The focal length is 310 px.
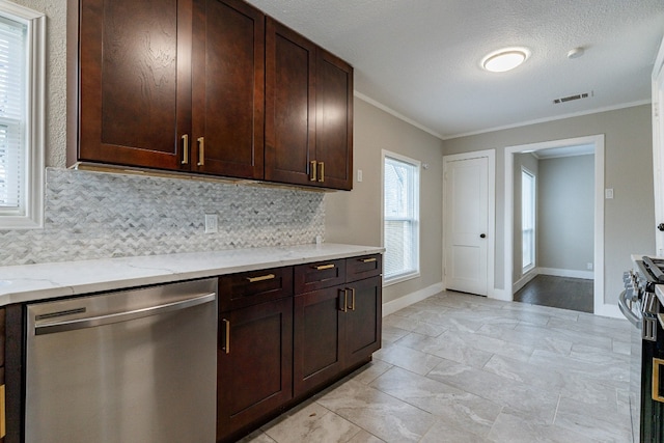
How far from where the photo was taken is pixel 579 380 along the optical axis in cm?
228

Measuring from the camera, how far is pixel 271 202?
98.7 inches

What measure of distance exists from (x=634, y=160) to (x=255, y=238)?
439cm

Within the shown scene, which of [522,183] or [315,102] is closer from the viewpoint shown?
[315,102]

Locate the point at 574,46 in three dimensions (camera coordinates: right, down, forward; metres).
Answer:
(1.89, -1.37, 2.38)

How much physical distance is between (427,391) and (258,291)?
142 cm

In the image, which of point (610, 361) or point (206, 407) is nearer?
point (206, 407)

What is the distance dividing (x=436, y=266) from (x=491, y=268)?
2.57 ft

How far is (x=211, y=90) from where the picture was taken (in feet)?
5.75

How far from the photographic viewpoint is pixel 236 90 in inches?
73.3

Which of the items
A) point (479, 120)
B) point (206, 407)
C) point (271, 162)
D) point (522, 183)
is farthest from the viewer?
point (522, 183)

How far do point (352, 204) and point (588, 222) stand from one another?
18.9ft

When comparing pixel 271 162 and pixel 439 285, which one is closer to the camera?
pixel 271 162

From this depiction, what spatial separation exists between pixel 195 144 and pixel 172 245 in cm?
67

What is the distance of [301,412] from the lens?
1890 millimetres

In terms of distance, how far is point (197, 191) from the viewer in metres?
2.04

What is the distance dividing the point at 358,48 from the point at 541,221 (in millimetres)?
6391

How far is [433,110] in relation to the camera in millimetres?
3869

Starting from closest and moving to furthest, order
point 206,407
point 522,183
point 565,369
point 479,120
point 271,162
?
point 206,407, point 271,162, point 565,369, point 479,120, point 522,183

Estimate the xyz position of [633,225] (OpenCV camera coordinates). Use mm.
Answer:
(3522, 49, 3576)

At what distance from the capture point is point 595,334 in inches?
124

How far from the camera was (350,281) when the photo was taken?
2227 mm

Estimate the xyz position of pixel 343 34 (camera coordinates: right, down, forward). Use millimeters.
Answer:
(89, -1389, 2275)
